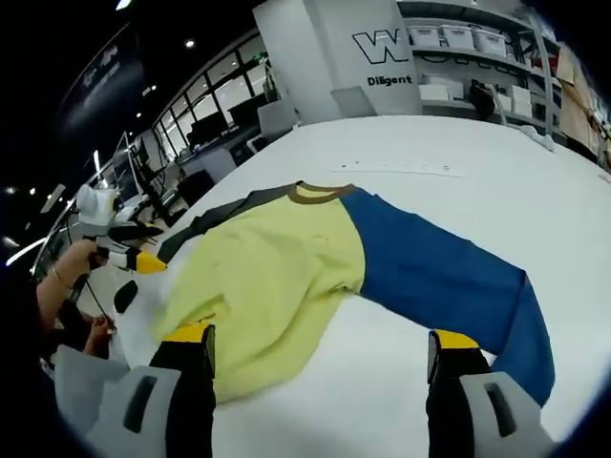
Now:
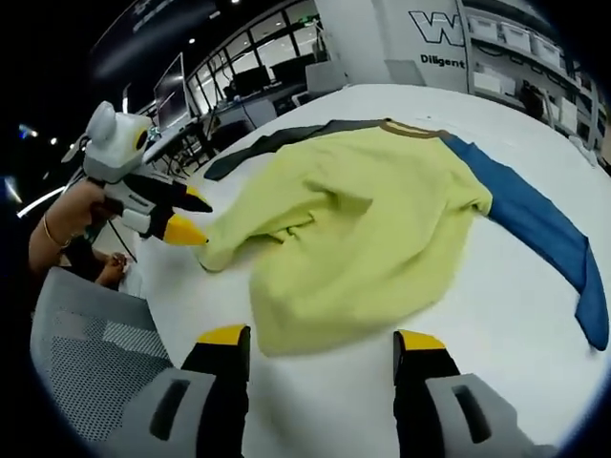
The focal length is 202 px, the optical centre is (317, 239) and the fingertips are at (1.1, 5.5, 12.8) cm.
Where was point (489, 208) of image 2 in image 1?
[360, 286]
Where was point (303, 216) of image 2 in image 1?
[207, 310]
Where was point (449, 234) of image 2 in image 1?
[310, 321]
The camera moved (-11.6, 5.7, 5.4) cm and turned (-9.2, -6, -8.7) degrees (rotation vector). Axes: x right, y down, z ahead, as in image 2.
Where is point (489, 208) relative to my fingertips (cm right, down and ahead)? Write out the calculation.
In image 1: (360, 286)
Lens distortion: too large to triangulate
Estimated depth ~ 14.6 cm
Right of the camera ~ 17.3 cm
Down from the camera ~ -3.1 cm
From the fingertips = (right, down, depth) - fingertips = (17.3, -3.1, 14.6) - (1.1, 5.5, 12.8) = (16.2, -8.6, 1.8) cm
Would closing now pinch that exact spot? no
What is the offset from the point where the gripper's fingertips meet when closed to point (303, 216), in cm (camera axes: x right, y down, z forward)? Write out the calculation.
In image 1: (207, 310)
Lens distortion: too large to triangulate
Estimated depth ~ 20.0 cm
Right of the camera = (x - centre x) * depth / focal length = (303 - 317) * 20.0 / 202 = -1.4 cm
Down from the camera = (y - centre y) * depth / focal length = (216 - 239) * 20.0 / 202 = -2.3 cm
From the fingertips = (right, down, depth) - fingertips = (-1.4, -2.3, 20.0) - (1.1, 5.5, 12.8) = (-2.5, -7.8, 7.2) cm
Would closing now pinch that exact spot? no
